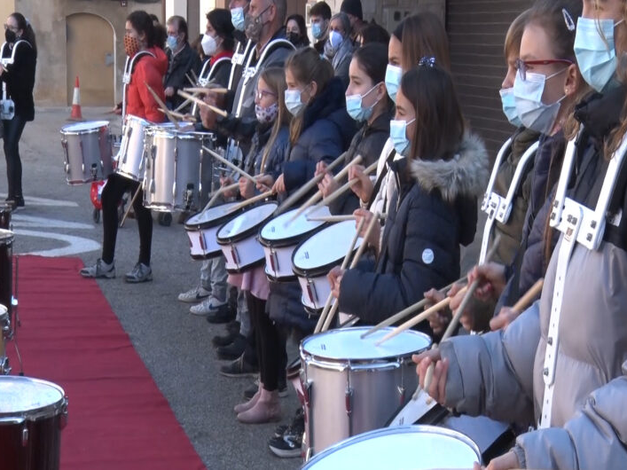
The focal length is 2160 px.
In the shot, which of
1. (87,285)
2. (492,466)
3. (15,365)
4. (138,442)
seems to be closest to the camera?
(492,466)

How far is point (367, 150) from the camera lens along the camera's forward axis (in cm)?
961

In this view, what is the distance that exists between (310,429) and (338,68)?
9064 millimetres

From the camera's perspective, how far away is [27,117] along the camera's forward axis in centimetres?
2293

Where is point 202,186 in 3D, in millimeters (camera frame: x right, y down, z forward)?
(-731, -319, 14243)

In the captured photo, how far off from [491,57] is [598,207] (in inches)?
603

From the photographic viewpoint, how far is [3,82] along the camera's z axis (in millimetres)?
22691

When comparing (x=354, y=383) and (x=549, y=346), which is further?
(x=354, y=383)

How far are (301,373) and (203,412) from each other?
419 centimetres

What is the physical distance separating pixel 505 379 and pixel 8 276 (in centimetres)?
615

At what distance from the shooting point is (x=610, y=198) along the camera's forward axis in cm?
426

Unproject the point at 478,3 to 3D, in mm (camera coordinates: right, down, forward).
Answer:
(1527, -2139, 19983)

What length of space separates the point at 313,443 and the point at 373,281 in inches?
26.0

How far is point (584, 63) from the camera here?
474 cm

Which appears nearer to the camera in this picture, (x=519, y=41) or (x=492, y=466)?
(x=492, y=466)

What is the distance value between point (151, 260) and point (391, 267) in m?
10.8

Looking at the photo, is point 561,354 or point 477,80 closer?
point 561,354

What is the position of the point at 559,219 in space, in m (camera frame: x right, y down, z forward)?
(0.53, -0.03, 4.69)

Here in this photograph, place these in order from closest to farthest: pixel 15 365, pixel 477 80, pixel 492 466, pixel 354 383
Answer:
1. pixel 492 466
2. pixel 354 383
3. pixel 15 365
4. pixel 477 80

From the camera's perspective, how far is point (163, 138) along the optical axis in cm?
1417

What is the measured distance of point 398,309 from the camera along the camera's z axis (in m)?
7.29

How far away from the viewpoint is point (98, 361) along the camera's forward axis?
1275cm

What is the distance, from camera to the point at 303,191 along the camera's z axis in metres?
10.1
